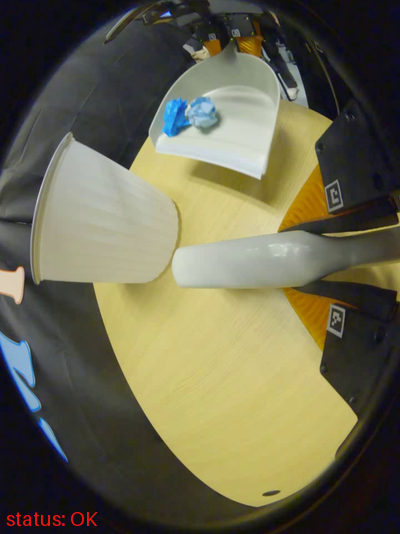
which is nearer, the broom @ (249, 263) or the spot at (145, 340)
Closer: the broom @ (249, 263)
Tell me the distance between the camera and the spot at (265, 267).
4.3 inches.
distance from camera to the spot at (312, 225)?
The depth is 3.5 inches.
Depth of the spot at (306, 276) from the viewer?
Roughly 3.8 inches from the viewpoint.
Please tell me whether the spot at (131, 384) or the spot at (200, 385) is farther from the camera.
The spot at (131, 384) is more distant.
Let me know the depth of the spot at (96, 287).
I'd say 18.7 inches.
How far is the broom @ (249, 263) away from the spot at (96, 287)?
Somewhere around 21.8 inches.
